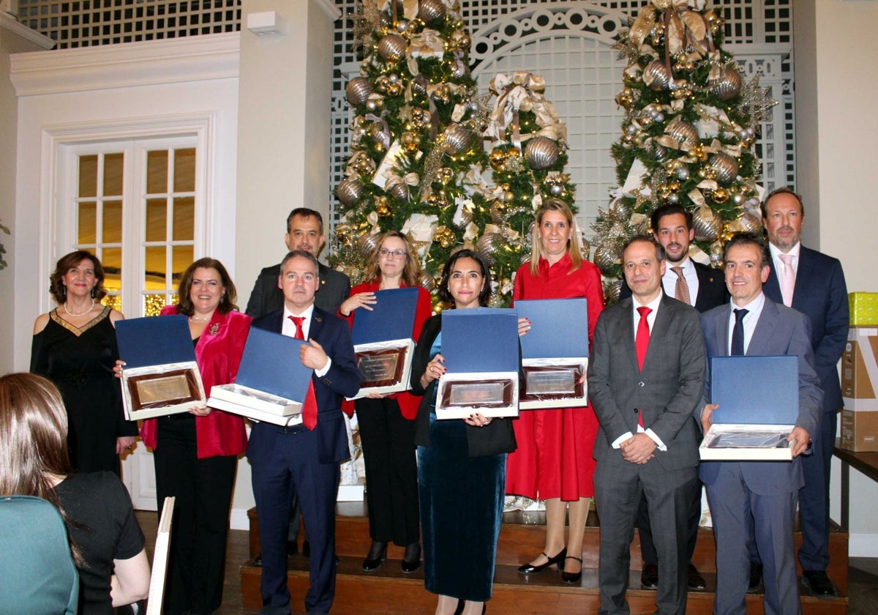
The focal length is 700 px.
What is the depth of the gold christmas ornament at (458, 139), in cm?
455.5
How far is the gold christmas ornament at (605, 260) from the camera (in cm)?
436.3
